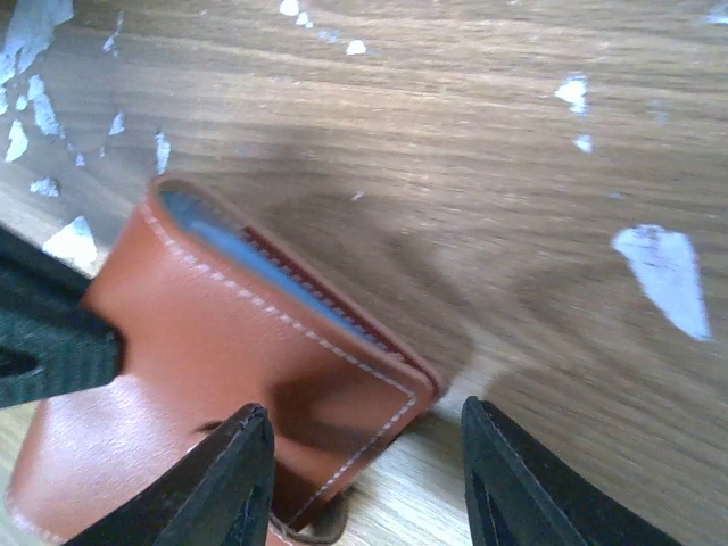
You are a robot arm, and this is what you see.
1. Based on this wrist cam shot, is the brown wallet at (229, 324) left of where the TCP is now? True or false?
true
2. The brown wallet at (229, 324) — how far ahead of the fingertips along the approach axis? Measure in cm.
about 0.7 cm
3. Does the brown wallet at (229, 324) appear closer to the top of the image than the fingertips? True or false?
true
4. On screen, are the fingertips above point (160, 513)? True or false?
true
